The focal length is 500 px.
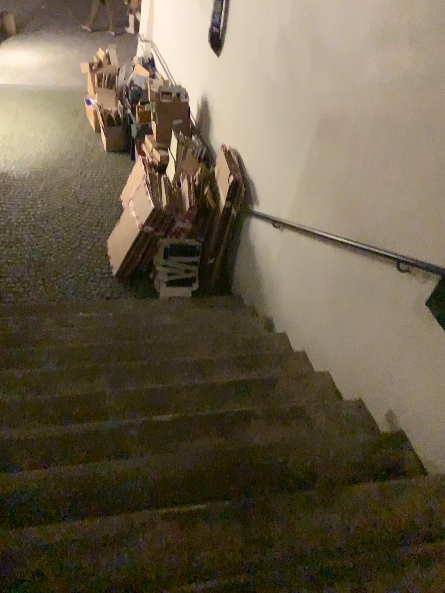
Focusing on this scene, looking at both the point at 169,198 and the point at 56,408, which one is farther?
the point at 169,198

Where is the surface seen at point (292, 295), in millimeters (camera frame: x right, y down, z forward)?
(496, -7, 3566)

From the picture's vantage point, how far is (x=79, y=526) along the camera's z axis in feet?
5.75

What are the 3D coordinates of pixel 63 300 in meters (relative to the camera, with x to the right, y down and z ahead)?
(-1.40, 0.03, 4.42)

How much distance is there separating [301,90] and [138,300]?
2331mm

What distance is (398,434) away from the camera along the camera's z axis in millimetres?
2402

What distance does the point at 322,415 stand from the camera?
2689mm

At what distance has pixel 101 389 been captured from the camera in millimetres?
2878

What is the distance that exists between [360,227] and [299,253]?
779 millimetres

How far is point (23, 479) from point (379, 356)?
1730 millimetres

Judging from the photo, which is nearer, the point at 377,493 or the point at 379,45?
the point at 377,493

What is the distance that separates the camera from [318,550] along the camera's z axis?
5.83ft

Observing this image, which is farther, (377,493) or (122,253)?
(122,253)

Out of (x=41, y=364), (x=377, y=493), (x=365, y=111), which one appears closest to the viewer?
(x=377, y=493)

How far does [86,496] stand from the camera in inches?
78.2

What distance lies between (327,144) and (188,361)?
1.62 meters

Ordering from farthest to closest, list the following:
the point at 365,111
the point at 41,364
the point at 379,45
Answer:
the point at 41,364
the point at 365,111
the point at 379,45

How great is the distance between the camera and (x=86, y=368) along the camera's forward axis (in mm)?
3135

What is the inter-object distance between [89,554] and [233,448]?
0.83 metres

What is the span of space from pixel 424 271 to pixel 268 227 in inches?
71.5

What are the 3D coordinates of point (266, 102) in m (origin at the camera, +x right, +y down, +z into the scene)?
(0.33, -1.45, 3.72)

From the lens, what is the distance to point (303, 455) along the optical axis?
2281 millimetres

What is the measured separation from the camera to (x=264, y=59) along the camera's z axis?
12.2 feet
